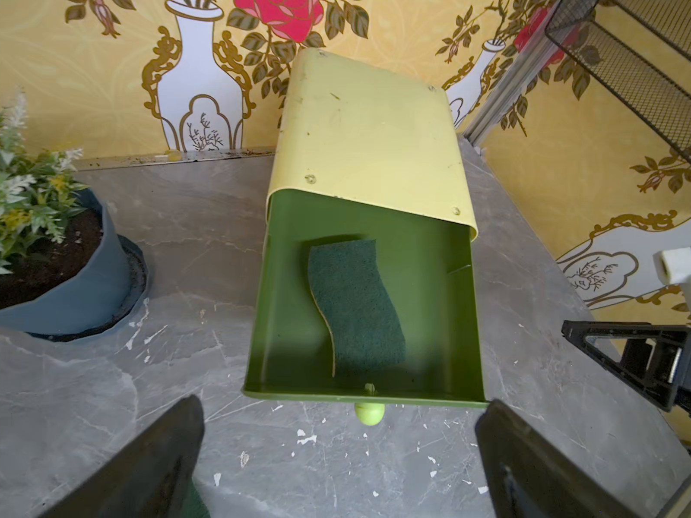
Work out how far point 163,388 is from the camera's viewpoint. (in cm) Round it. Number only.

33

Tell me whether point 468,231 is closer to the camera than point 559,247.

Yes

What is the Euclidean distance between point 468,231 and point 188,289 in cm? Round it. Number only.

35

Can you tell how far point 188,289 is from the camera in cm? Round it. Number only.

39

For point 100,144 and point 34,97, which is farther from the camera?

point 100,144

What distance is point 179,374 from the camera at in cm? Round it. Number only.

34

